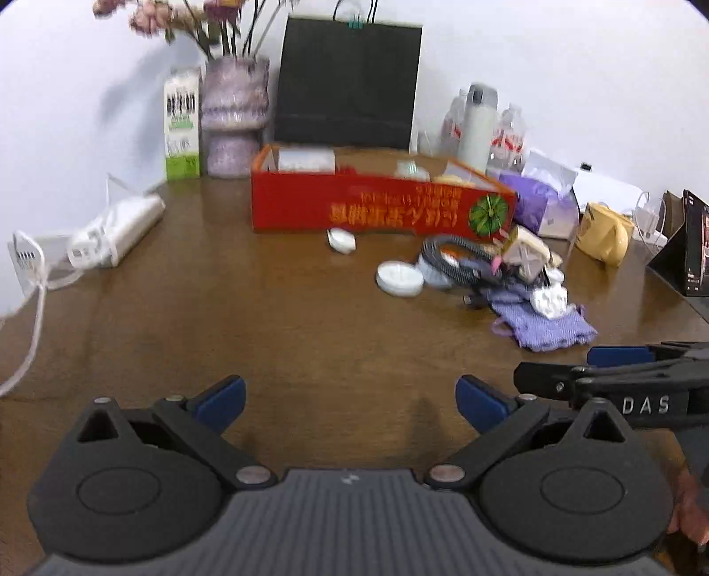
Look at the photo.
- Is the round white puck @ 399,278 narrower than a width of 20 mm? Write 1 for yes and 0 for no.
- 0
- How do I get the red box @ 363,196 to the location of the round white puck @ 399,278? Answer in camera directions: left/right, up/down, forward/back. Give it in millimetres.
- 28 mm right; 92 mm down; 70 mm back
